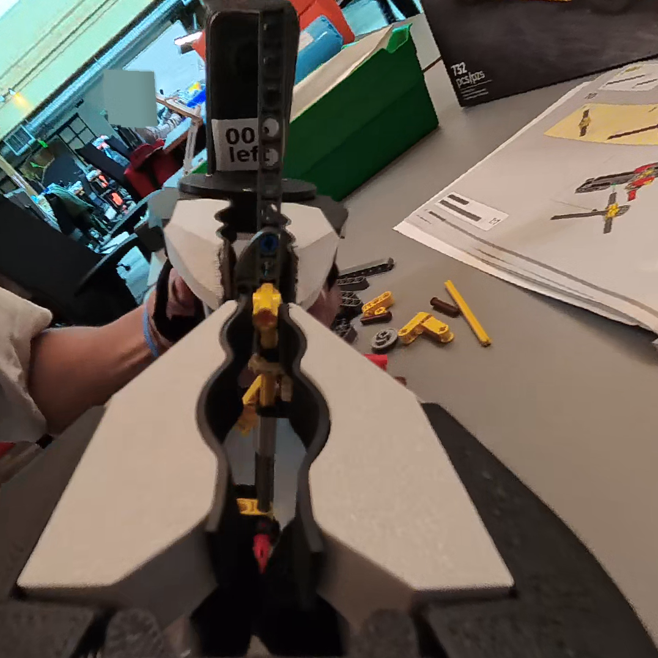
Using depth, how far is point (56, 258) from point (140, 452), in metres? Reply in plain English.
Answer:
The segment joining point (56, 258) and point (140, 452) has a length of 1.57 metres.
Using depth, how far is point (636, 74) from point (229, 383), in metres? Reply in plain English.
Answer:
The segment joining point (636, 74) and point (229, 383) has a length of 0.43 metres.
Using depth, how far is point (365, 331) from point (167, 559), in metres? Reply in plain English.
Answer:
The segment joining point (365, 331) and point (167, 559) has a length of 0.29 metres.
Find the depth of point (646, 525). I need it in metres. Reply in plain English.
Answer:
From the lens, point (646, 525) is about 0.17 metres away.
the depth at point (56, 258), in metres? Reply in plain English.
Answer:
In this image, the depth of point (56, 258) is roughly 1.41 metres.
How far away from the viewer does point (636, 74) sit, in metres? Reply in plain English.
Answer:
In camera coordinates, point (636, 74) has a depth of 0.41 metres.
